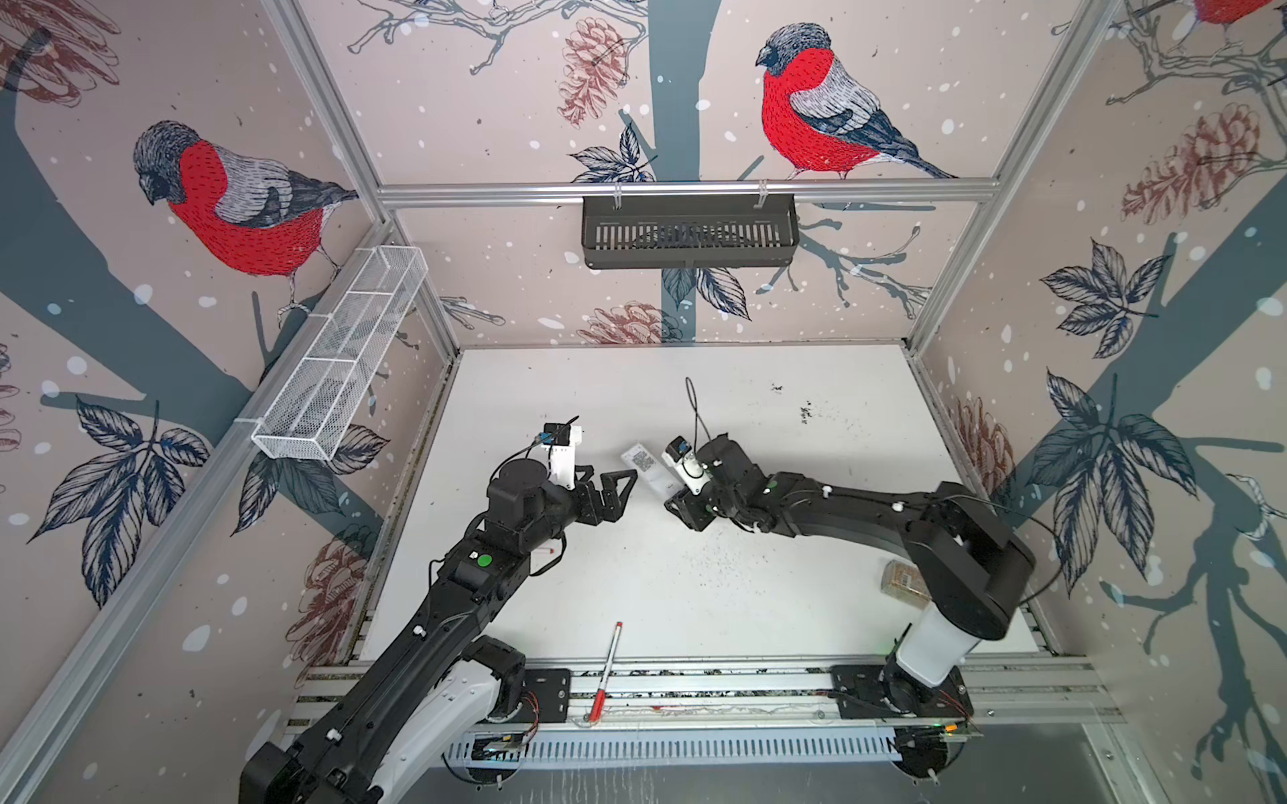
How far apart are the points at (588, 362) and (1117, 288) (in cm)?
100.8
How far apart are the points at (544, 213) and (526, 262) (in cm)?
13.9
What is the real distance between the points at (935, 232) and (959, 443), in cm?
47.1
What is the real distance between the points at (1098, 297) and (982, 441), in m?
0.38
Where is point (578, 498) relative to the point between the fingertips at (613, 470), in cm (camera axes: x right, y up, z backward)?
-4.0, -2.4, 9.1
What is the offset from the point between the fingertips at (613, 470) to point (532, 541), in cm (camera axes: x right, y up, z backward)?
-8.8, -6.3, 15.4
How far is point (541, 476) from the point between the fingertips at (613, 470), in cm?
19.4
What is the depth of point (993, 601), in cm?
45.3
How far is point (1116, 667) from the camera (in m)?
0.77
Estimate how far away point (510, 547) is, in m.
0.59
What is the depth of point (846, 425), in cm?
108.4
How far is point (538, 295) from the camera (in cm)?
119.3
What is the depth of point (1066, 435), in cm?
79.4
